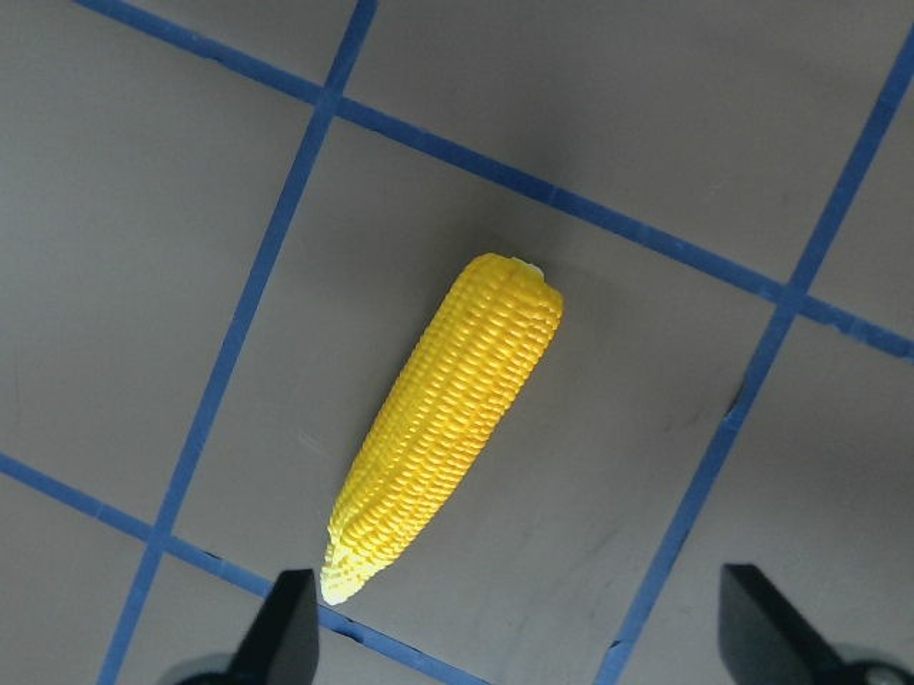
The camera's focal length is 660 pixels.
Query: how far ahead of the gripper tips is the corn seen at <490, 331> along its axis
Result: approx. 11.8 centimetres
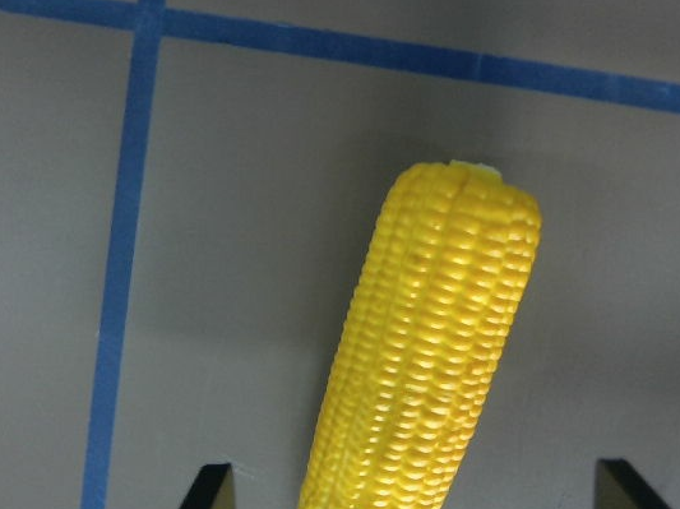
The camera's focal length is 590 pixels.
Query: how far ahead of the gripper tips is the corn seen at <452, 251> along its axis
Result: approx. 0.9 centimetres
